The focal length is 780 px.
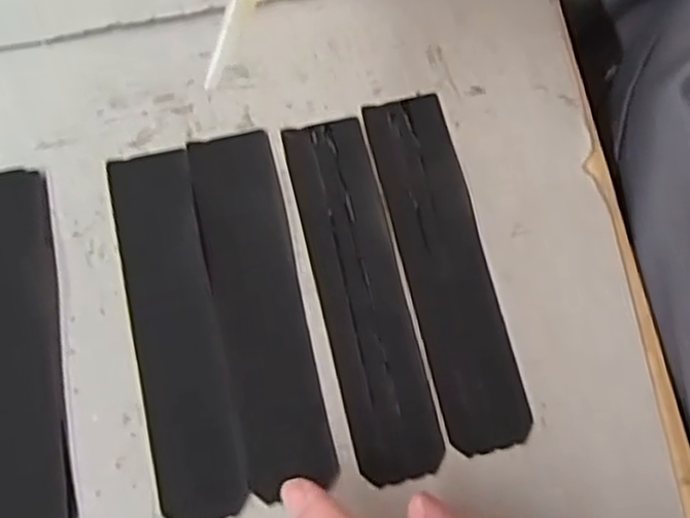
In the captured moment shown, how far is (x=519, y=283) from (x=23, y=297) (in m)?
0.188

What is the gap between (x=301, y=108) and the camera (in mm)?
314

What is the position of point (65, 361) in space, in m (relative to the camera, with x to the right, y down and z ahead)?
(-0.104, 0.038, 0.296)

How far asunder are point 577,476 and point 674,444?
0.039 m

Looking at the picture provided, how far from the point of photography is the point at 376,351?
0.295 m

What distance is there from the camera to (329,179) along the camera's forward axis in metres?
0.308

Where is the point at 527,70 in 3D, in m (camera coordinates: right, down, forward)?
(0.075, -0.077, 0.313)

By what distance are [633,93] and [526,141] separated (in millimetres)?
55

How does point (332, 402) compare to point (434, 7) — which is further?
point (434, 7)

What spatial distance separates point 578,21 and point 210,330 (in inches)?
9.77

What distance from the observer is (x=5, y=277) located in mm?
303

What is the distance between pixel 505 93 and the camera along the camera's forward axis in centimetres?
31.3

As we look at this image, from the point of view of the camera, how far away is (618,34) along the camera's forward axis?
1.282 feet

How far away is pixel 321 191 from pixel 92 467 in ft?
0.432

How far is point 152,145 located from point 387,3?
11.3cm

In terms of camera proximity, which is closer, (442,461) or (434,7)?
(442,461)

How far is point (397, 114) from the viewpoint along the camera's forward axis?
1.027 ft

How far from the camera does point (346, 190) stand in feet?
1.006

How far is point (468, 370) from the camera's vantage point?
0.961ft

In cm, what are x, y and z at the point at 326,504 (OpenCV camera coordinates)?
(-0.6, 7.9, 25.3)
